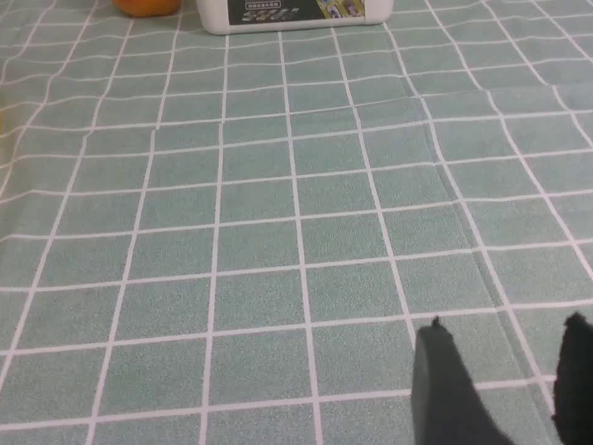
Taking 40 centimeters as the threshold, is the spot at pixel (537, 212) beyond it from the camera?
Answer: no
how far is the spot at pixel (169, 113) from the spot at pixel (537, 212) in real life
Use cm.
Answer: 27.0 centimeters
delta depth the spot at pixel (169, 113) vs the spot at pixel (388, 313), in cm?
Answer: 16.6 centimeters
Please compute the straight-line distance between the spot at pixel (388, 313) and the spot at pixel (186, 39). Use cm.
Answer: 37.5 centimeters
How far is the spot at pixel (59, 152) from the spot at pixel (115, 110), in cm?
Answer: 6.1 centimeters
